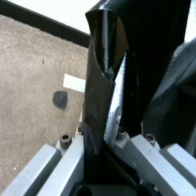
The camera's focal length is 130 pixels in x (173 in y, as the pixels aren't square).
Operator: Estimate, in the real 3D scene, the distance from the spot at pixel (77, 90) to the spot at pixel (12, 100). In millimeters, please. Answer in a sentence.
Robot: A straight line from the spot at pixel (77, 90) to the spot at pixel (12, 100) would be 218 millimeters long.
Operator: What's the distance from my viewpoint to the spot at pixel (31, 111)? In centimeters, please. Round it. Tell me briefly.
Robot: The depth of the spot at pixel (31, 111) is 39 centimeters.
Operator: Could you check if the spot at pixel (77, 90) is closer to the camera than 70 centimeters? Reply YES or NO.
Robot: YES
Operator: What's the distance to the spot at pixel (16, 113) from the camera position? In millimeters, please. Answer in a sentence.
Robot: From the viewpoint of this photo, the spot at pixel (16, 113) is 371 millimeters away.
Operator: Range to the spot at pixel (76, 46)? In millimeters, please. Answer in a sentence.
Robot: The distance between the lens and the spot at pixel (76, 46) is 611 millimeters.
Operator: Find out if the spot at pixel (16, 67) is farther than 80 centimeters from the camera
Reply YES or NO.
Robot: NO
